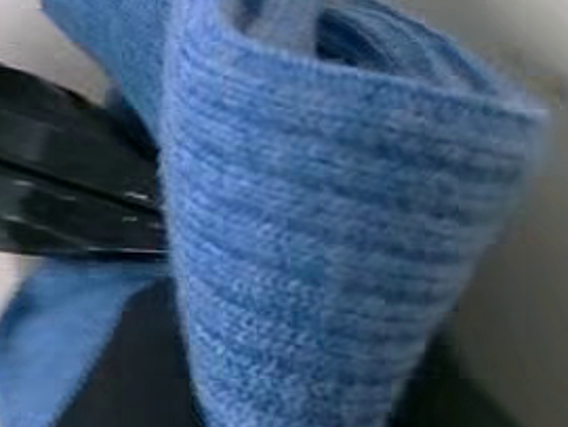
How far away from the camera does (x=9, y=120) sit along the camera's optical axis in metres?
0.139

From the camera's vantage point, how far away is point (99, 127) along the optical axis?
0.136m

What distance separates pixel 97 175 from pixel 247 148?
0.267 ft

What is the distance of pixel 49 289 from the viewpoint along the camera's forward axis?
5.85 inches

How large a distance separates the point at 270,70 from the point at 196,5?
1.2cm

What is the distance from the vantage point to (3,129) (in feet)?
0.456

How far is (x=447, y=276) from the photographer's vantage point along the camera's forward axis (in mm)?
63

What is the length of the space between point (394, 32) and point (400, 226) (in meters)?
0.043

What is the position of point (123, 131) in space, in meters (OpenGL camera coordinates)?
(-0.028, 0.014, -0.139)

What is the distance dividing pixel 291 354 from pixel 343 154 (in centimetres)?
1.5

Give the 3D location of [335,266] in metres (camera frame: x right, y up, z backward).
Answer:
(0.003, -0.004, -0.058)

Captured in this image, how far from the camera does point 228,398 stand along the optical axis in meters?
0.060

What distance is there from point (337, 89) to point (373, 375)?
0.069 feet

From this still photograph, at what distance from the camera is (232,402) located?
0.198 feet

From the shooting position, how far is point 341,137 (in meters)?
0.056

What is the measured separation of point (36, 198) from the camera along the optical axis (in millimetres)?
137

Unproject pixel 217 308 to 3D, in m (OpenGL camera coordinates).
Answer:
(-0.005, -0.007, -0.060)
